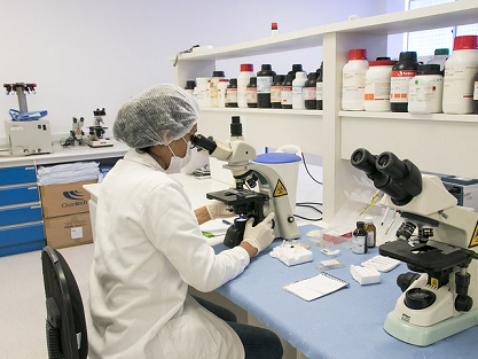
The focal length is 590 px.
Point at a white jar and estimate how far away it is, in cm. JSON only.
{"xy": [461, 75], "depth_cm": 156.6}
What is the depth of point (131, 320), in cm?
147.2
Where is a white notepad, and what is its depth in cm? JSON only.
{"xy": [315, 286], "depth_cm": 153.2}
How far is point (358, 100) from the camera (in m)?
1.88
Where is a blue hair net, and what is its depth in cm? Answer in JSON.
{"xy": [156, 117], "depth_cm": 157.0}
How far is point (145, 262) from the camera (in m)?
1.49
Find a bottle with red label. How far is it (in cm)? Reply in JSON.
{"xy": [402, 80], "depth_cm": 170.7}
